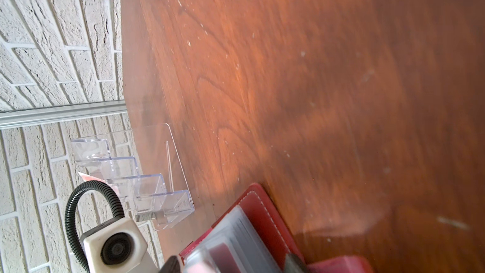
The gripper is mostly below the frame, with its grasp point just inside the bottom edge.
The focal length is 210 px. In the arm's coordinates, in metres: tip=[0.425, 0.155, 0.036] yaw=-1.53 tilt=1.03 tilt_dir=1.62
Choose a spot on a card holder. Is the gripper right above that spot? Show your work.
Card holder: at (264, 221)
Going straight down, the gripper lands at: (257, 250)
Offset right in the image ≈ -0.007 m, after correcting for the viewing angle (in raw pixels, the point is right of the landing spot)
Offset up in the image ≈ 0.008 m
Image right, in the arm's axes = (cos(yaw), sin(yaw)) = (cos(-1.53), sin(-1.53)) = (0.041, -0.999)
Image up, in the arm's axes = (-sin(yaw), cos(yaw)) = (0.999, 0.041)
Move = offset right × image right + offset up × image up = -0.007 × (0.041, -0.999) + 0.008 × (0.999, 0.041) = (0.008, 0.007) m
Target = tip + move = (0.425, 0.155) + (0.008, 0.007) = (0.433, 0.162) m
Distance to move = √(0.008² + 0.007²) = 0.011 m
Lined up (within 0.02 m)? 0.011 < 0.02, so yes
